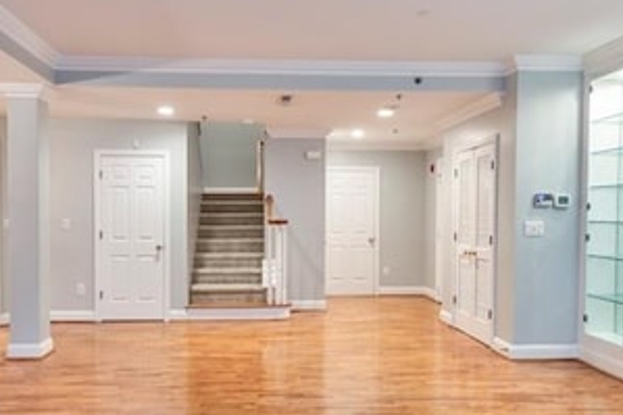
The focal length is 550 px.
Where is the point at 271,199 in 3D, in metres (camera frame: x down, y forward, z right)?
(-0.10, 7.40, -0.57)

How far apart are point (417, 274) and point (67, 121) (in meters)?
5.83

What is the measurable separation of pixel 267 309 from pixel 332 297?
6.66 ft

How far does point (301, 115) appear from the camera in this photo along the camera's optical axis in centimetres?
641

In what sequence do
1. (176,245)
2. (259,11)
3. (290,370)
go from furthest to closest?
(176,245)
(290,370)
(259,11)

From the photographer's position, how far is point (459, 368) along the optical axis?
4.80 meters

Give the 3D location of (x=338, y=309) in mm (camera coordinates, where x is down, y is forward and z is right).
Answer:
(1457, 7692, 353)

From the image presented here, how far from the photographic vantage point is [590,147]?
503cm

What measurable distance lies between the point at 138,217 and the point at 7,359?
2282 millimetres

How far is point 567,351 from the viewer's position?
507 cm

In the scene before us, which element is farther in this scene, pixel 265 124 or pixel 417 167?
pixel 417 167

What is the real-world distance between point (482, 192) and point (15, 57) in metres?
4.50

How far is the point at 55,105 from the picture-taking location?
18.7ft

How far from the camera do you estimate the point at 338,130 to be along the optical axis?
296 inches

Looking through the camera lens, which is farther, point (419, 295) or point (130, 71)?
point (419, 295)

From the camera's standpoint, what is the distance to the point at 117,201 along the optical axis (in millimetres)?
6561

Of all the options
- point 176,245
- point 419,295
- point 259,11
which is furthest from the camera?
point 419,295

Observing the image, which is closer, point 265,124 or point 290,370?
point 290,370

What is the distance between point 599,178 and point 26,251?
5213 mm

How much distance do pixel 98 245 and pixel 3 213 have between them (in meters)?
1.23

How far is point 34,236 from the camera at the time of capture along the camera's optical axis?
4889 millimetres

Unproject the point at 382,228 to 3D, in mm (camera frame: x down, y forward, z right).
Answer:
(359, 9054, 1129)

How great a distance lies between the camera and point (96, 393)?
397 centimetres
